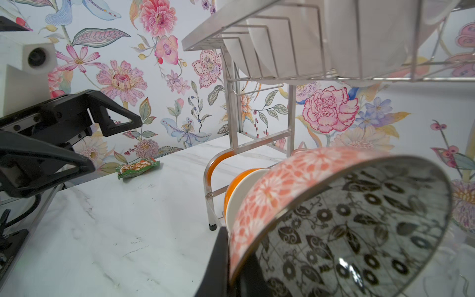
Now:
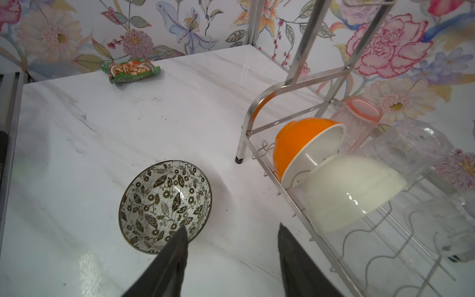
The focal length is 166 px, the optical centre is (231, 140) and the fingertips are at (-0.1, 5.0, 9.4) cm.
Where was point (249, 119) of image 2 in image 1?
[206, 182]
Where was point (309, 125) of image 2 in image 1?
[244, 174]
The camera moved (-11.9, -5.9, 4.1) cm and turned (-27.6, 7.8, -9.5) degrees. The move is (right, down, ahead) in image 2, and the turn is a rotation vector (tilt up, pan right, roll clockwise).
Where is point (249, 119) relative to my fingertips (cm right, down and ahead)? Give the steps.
Match in image 1: (206, 182)
Lens distortion: small
Without the rotation = (206, 182) rotated by (27.6, -7.8, 9.5) degrees = (182, 94)
Disparity in x = 182 − 249 = -67 px
Pixels from centre = 182 − 231 = -49 px
Depth = (focal length × move right − pixels from centre × move ahead) ÷ disparity = (166 × (-11.9) − (-49) × 4.1) ÷ (-67) = (-1975.4 − (-200.9)) ÷ (-67) = -1774.5 ÷ (-67) = 26.5 cm
Right of the camera ≈ 3.0 cm
Down from the camera ≈ -3.1 cm
Offset = (right, down, depth) − fingertips = (3.0, -3.1, 26.5) − (-0.1, 5.0, 9.4) = (3.1, -8.1, 17.1) cm
Between the fingers? no
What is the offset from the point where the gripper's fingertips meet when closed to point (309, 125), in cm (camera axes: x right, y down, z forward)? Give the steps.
Match in image 1: (244, 174)
Lens distortion: small
Without the rotation = (244, 174) rotated by (27.6, -7.8, 9.5) degrees = (222, 92)
Disparity in x = 222 − 309 = -87 px
Pixels from centre = 222 − 231 = -9 px
Depth = (focal length × move right − pixels from centre × move ahead) ÷ disparity = (166 × (-11.9) − (-9) × 4.1) ÷ (-87) = (-1975.4 − (-36.9)) ÷ (-87) = -1938.5 ÷ (-87) = 22.3 cm
Right of the camera = (x − centre x) × depth ÷ focal length = (309 − 231) × 22.3 ÷ 166 = 10.5 cm
Down from the camera = (y − centre y) × depth ÷ focal length = (125 − 140) × 22.3 ÷ 166 = -2.0 cm
Offset = (right, down, depth) − fingertips = (10.5, -2.0, 22.3) − (-0.1, 5.0, 9.4) = (10.6, -7.0, 12.9) cm
Between the fingers? no
